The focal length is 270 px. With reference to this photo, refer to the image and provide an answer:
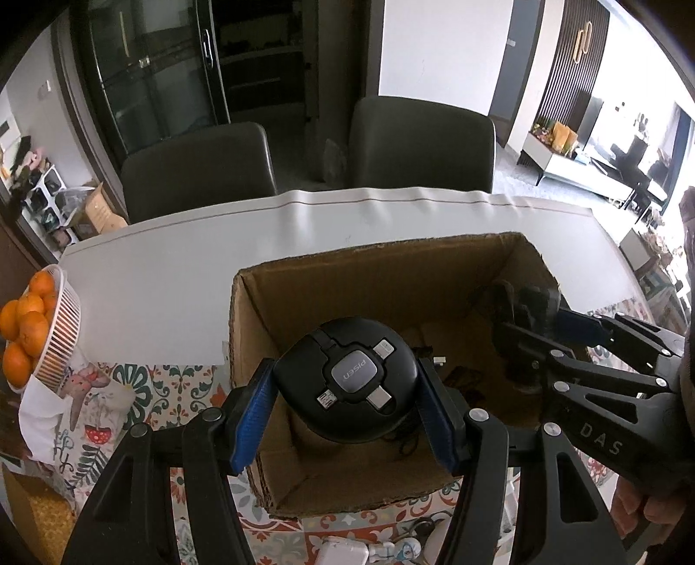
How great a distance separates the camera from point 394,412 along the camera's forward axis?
0.304 feet

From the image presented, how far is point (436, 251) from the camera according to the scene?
183mm

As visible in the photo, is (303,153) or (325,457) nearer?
(325,457)

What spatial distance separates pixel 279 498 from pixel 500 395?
22.4cm

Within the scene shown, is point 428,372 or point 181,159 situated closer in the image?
point 428,372

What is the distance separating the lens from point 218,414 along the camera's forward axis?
0.243ft

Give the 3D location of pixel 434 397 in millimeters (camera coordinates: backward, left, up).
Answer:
(-87, -32, -37)

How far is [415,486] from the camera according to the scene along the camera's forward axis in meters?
0.11

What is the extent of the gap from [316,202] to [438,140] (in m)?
0.37

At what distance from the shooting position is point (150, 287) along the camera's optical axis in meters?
0.34

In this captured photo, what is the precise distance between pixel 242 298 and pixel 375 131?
1.786 ft

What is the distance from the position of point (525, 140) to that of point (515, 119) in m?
0.32

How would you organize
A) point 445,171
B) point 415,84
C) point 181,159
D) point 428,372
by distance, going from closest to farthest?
point 428,372
point 181,159
point 445,171
point 415,84

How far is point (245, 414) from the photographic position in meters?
0.08

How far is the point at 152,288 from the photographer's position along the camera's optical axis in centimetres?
33.7

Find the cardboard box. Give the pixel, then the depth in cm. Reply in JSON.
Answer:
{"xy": [390, 270], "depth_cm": 19.0}

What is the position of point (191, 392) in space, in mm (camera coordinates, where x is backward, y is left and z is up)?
(-263, 180, -114)

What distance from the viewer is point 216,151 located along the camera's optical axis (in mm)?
407
